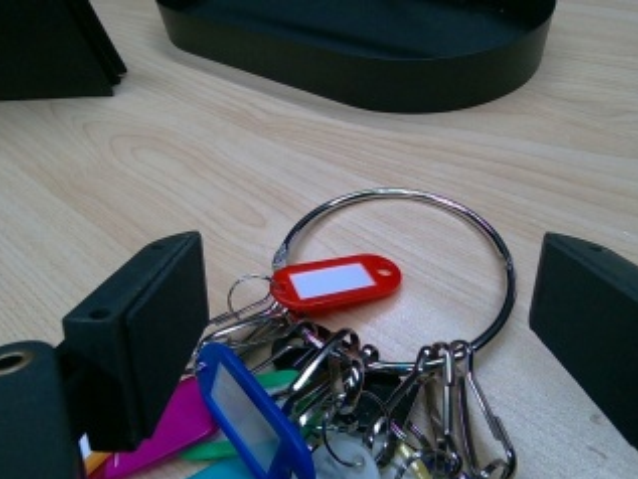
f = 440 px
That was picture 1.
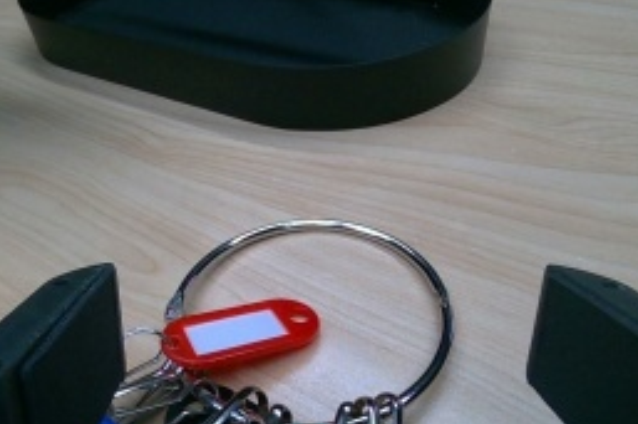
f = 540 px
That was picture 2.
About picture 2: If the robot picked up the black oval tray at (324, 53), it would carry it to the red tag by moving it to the left in the frame.
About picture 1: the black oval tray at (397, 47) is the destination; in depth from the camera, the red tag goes farther
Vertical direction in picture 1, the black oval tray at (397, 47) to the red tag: down.
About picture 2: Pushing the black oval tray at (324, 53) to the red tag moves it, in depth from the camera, closer
